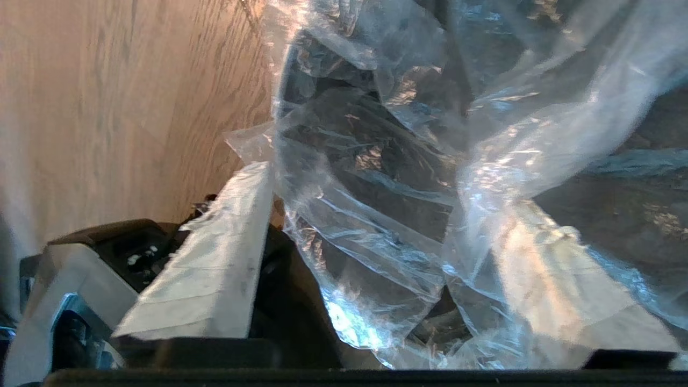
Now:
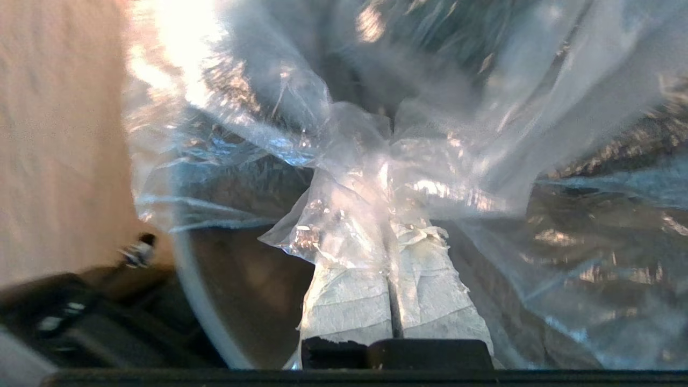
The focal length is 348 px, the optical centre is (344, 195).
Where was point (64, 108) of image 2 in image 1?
[148, 75]
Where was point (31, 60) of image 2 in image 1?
[125, 30]
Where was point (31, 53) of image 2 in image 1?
[126, 24]
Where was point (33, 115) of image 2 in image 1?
[120, 81]
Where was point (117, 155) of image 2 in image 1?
[190, 121]
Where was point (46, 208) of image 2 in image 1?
[121, 166]
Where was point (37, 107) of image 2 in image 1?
[125, 73]
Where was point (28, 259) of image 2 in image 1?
[100, 211]
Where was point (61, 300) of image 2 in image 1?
[144, 240]
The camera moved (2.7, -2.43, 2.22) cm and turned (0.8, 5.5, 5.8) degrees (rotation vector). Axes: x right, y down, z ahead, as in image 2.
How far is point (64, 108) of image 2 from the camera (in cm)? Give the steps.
Match in image 1: (148, 75)
Lens distortion: small
Without the rotation = (148, 75) rotated by (-0.8, -5.5, -5.8) degrees = (91, 96)
Parallax in x = 91 - 64 = 27 px
Pixels from centre = 91 - 344 = -253 px
Depth = (focal length * move right - pixels from centre * move ahead) / parallax = (348 * 2.7 - (-253) * 2.22) / 27 = (939.6 - (-561.66)) / 27 = 1501.26 / 27 = 55.6 cm
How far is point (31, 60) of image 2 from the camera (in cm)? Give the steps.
Match in image 1: (125, 30)
Lens distortion: small
Without the rotation = (125, 30) rotated by (-0.8, -5.5, -5.8) degrees = (60, 51)
Parallax in x = 60 - 31 = 29 px
Pixels from centre = 60 - 344 = -284 px
Depth = (focal length * move right - pixels from centre * move ahead) / parallax = (348 * 2.7 - (-284) * 2.22) / 29 = (939.6 - (-630.48)) / 29 = 1570.08 / 29 = 54.1 cm
